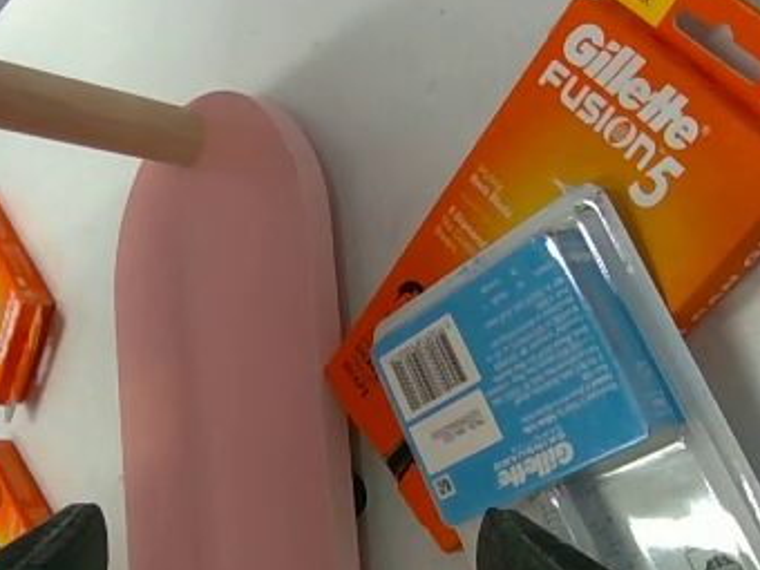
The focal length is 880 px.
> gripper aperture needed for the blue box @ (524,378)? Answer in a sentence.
Width-wise, the blue box @ (524,378) comes in at 0.083 m.
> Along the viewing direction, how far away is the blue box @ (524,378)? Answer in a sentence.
Seen from the camera, the blue box @ (524,378) lies at a depth of 0.273 m.
